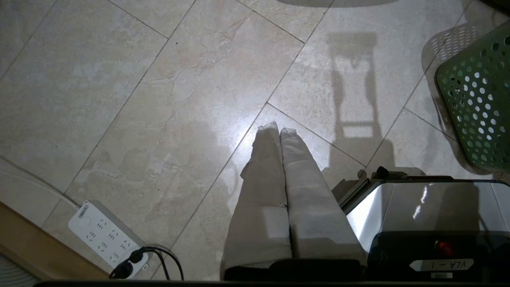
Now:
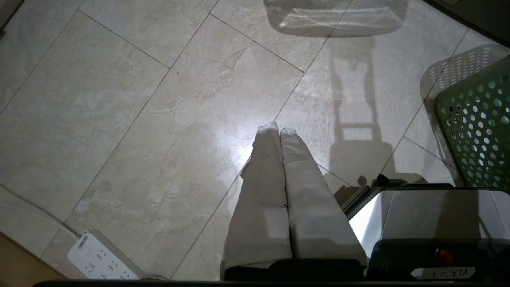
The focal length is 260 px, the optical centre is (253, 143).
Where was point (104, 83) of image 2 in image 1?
[101, 53]
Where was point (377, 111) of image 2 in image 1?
[378, 83]
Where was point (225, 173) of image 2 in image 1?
[224, 144]
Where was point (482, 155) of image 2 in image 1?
[482, 123]
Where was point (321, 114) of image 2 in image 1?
[321, 85]
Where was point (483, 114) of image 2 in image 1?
[484, 80]
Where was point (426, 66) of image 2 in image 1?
[428, 37]
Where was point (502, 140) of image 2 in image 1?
[504, 105]
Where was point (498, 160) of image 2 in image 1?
[499, 126]
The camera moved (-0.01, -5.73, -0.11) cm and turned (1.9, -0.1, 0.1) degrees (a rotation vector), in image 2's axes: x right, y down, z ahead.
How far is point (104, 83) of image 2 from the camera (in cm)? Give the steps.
Match in image 1: (101, 53)
Lens distortion: small
Without the rotation = (101, 53) rotated by (-1.9, 0.1, -0.1) degrees = (103, 63)
Disparity in y = 63 - 83 = -20 px
Pixels from centre = 63 - 143 = -80 px
Depth = (focal length * move down - pixels from centre * move ahead) / disparity = (260 * (-5.73) - (-80) * (-0.11)) / (-20) = (-1489.8 - 8.8) / (-20) = -1498.6 / (-20) = 74.9 cm
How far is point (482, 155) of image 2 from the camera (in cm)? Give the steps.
Match in image 1: (482, 123)
Lens distortion: too large to triangulate
Depth ~ 60.2 cm
